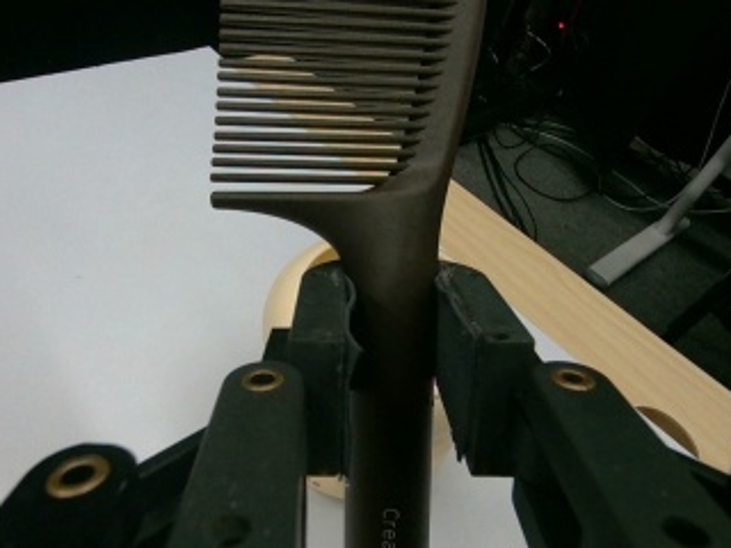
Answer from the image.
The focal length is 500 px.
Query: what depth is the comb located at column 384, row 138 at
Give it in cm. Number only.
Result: 7.9
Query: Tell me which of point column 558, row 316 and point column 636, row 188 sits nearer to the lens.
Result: point column 558, row 316
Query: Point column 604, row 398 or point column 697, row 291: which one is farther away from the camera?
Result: point column 697, row 291
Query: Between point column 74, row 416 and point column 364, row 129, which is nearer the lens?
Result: point column 364, row 129
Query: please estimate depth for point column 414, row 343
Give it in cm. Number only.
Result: 8.7
